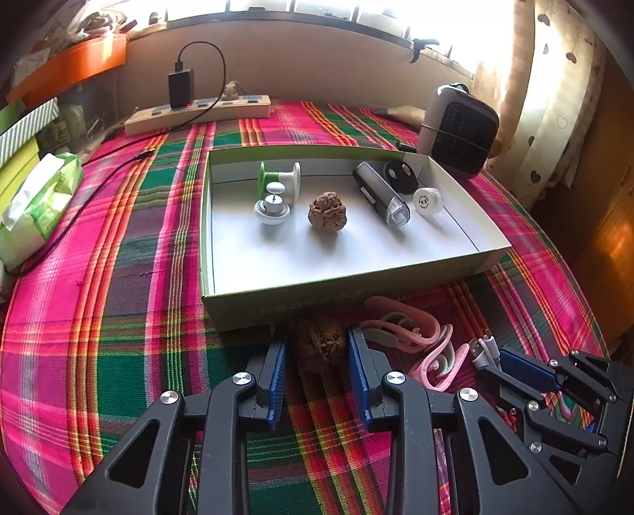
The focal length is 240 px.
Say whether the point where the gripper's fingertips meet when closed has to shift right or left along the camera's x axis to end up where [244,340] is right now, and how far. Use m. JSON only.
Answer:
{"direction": "left", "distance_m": 0.039}

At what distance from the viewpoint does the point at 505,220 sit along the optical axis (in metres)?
0.27

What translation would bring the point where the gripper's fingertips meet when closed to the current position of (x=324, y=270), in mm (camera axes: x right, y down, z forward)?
(5, -34, 29)

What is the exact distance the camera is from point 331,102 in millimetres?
470

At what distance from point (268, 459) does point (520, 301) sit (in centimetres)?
24.9

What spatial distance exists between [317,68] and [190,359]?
0.57m

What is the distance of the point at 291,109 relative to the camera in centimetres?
38.1

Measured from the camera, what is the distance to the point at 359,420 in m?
0.11

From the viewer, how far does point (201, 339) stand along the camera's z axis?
119 millimetres

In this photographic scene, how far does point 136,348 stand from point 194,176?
0.17 metres

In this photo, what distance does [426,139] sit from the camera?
11.07 inches

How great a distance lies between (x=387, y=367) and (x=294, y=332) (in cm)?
5.2

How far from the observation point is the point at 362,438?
0.10 metres

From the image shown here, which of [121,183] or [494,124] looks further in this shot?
[494,124]

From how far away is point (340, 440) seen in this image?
99mm

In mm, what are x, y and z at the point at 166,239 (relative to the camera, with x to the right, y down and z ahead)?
(-110, -22, 154)

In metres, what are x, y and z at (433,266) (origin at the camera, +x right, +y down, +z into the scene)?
(0.070, -0.002, 0.135)

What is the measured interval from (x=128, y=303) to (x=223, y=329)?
2.79 inches

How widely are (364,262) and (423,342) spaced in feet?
0.23

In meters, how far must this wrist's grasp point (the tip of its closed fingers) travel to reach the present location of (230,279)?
0.06

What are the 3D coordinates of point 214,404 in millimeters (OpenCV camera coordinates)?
(-32, 42, 64)

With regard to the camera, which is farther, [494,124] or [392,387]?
[494,124]

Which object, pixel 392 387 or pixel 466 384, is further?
pixel 466 384

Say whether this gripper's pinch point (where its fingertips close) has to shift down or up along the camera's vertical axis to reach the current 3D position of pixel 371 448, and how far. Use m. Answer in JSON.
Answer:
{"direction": "down", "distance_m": 0.055}

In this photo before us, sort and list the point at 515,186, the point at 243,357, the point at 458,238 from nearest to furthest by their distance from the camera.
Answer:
the point at 243,357
the point at 458,238
the point at 515,186

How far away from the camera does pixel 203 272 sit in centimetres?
10.4

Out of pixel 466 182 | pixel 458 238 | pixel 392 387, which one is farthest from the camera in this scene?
pixel 466 182
